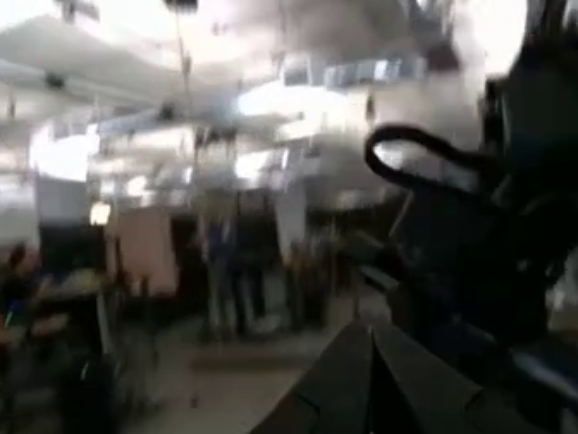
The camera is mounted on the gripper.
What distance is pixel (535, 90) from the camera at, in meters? 0.27
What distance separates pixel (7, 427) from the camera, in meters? 3.94
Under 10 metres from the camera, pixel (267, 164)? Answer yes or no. Yes
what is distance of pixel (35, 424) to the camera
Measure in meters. 3.98
